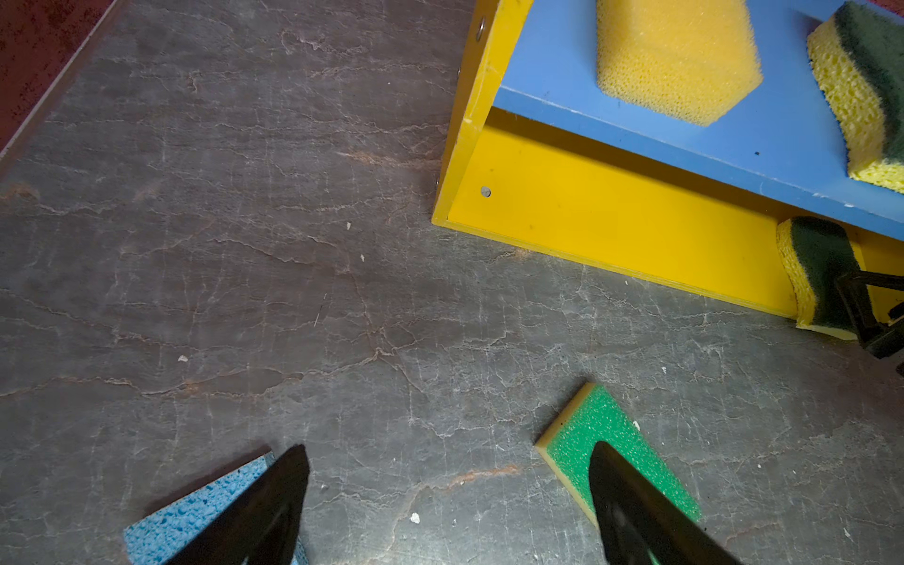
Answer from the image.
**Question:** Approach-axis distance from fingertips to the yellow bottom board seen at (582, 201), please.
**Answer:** The yellow bottom board seen at (582, 201) is 244 millimetres ahead.

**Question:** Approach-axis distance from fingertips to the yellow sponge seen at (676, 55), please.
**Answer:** The yellow sponge seen at (676, 55) is 107 millimetres ahead.

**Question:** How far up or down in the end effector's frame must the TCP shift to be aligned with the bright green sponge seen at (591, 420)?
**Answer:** The up/down move of the end effector in its own frame that lines it up with the bright green sponge seen at (591, 420) is 111 millimetres down.

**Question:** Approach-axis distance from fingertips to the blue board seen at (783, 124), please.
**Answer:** The blue board seen at (783, 124) is 143 millimetres ahead.

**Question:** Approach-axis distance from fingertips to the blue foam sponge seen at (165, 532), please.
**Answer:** The blue foam sponge seen at (165, 532) is 38 millimetres ahead.

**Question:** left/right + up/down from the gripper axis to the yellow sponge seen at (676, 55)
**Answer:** The in-plane displacement from the gripper axis to the yellow sponge seen at (676, 55) amounts to 102 millimetres to the right and 108 millimetres up.

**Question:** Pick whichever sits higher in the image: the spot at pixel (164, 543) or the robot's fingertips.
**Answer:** The robot's fingertips are higher in the image.

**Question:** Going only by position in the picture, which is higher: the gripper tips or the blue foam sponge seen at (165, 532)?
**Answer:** The gripper tips are higher in the picture.

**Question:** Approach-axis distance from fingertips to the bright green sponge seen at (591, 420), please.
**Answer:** The bright green sponge seen at (591, 420) is 109 millimetres ahead.

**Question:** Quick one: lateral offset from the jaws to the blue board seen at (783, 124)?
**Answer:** About 197 millimetres to the right, I think.

